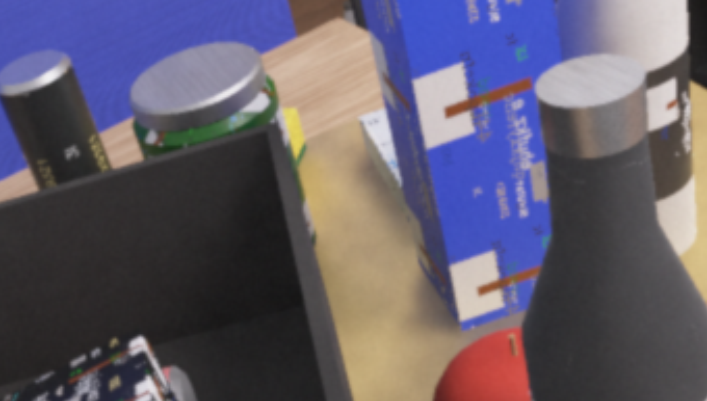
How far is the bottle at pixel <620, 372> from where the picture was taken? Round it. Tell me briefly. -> The bottle at pixel <620, 372> sits about 37 cm away.
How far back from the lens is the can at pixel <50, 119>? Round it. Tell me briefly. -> Maybe 72 cm.
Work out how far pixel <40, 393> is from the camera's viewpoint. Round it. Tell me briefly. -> Close to 44 cm.
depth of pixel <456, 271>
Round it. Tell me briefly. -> I'd estimate 61 cm.
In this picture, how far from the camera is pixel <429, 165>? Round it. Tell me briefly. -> The camera is 57 cm from pixel <429, 165>.
